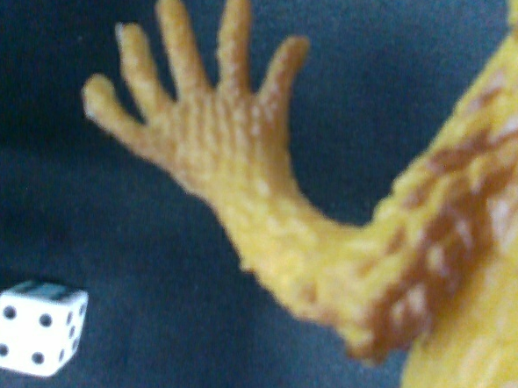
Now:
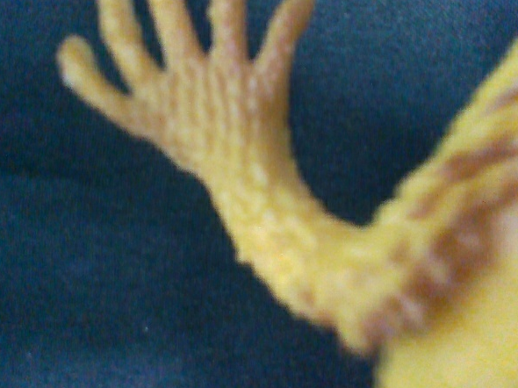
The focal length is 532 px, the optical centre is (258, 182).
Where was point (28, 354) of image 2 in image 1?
[195, 286]
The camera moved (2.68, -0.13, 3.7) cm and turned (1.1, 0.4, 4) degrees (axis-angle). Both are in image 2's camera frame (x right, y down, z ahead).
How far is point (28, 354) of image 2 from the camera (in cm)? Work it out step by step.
Match in image 1: (195, 286)
Lens distortion: small
With the camera's turn undone = (195, 286) rotated by (-1.1, -0.4, -4) degrees = (199, 301)
Shift in x = 199 - 28 = 171 px
Pixels from centre = 199 - 258 = -59 px
Depth = (focal length · move right - pixels from centre · move ahead) / shift = (532 · 2.68 - (-59) · 3.7) / 171 = (1425.76 - (-218.3)) / 171 = 1644.06 / 171 = 9.6 cm
